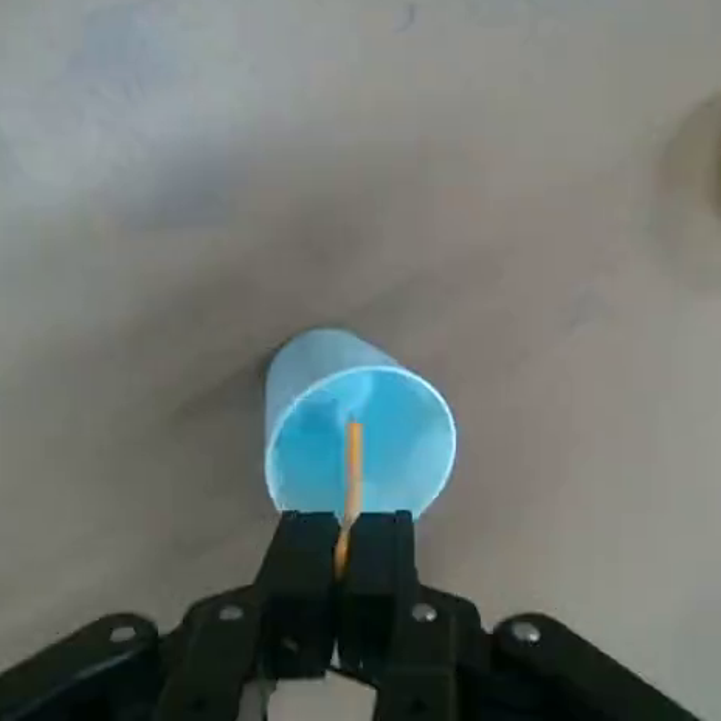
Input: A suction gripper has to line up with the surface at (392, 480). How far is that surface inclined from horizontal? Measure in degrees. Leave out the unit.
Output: 86
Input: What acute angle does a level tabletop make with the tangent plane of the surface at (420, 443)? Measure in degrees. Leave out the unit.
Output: 84
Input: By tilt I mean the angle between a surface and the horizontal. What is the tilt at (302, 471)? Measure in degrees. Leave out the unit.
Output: 80
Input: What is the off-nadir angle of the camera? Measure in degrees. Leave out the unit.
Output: 24
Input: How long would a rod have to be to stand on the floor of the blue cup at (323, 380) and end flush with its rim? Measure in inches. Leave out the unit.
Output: 3.2
